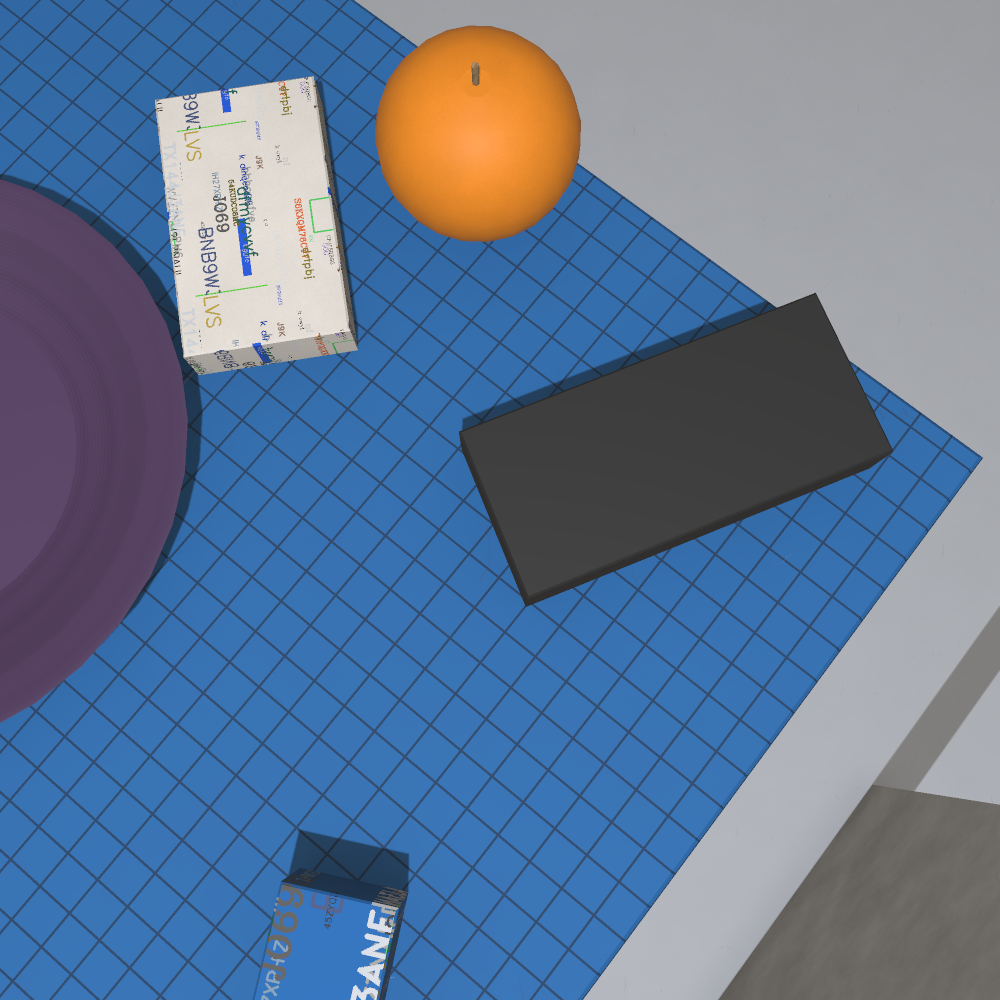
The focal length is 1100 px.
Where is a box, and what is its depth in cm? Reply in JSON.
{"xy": [254, 226], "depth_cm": 42.1}
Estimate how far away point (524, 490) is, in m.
0.39
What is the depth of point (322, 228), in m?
0.42
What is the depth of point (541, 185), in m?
0.39
